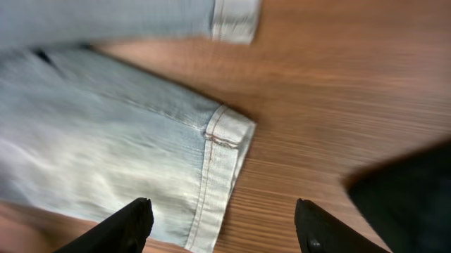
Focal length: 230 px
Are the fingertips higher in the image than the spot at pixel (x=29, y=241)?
Yes.
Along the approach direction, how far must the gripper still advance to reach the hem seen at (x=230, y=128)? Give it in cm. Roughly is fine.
Around 13cm forward.
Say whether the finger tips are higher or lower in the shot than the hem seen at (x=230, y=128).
The finger tips are lower in the shot.
